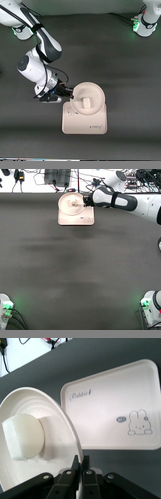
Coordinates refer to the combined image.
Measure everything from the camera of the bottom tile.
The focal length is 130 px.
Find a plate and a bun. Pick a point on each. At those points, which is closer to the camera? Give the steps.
Plate: pixel (6, 472), depth ≈ 22.8 cm
Bun: pixel (23, 435), depth ≈ 16.4 cm
Depths: 16.4 < 22.8
Answer: bun
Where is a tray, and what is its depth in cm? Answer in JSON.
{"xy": [113, 405], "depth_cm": 35.8}
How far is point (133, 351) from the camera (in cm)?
33.6
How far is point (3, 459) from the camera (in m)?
0.231
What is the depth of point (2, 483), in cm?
22.0
